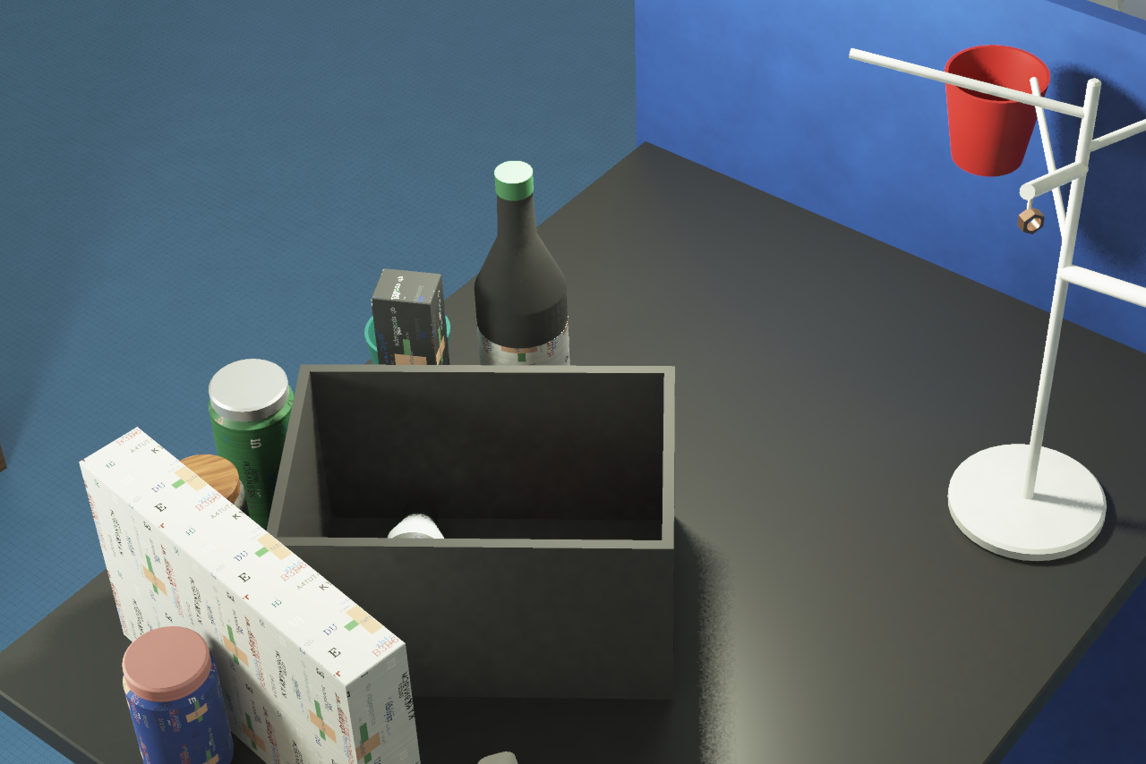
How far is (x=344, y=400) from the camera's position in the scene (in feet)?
5.586

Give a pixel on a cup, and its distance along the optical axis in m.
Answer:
(992, 123), 1.717 m

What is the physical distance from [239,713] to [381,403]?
0.276 meters

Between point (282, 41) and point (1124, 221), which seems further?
point (282, 41)

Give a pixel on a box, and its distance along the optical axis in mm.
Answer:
(250,614), 1470 mm

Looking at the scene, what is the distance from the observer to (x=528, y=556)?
60.56 inches

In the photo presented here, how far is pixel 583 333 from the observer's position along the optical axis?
196.9 cm

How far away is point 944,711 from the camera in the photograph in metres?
1.623

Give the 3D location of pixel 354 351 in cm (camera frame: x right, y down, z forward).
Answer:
(-33.2, -4.7, 320.9)

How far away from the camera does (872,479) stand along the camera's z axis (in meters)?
1.814

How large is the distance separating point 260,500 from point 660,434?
1.119 ft

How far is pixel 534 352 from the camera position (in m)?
1.731

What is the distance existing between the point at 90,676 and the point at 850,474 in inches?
25.90

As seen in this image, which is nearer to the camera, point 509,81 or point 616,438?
point 616,438

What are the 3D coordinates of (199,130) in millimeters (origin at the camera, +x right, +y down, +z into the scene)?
(-649, -438, 3658)

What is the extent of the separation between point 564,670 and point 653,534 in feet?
0.621

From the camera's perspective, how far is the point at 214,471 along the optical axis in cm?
166.7

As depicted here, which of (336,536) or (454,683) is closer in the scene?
(454,683)

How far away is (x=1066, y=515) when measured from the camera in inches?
69.12
